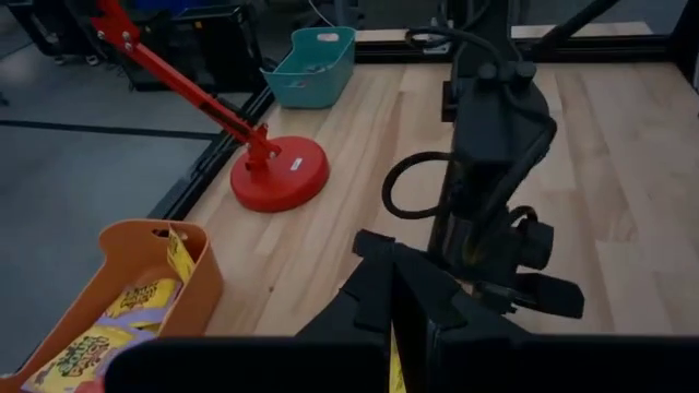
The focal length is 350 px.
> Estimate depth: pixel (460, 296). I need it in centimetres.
about 7.1 centimetres
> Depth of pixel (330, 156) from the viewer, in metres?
about 0.564 metres
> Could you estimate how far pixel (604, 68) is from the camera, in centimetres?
about 63.7 centimetres
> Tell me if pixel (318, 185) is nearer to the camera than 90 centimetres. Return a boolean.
true
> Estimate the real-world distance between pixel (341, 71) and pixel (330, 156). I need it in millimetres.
about 202 millimetres
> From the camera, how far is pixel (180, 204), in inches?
about 19.9 inches
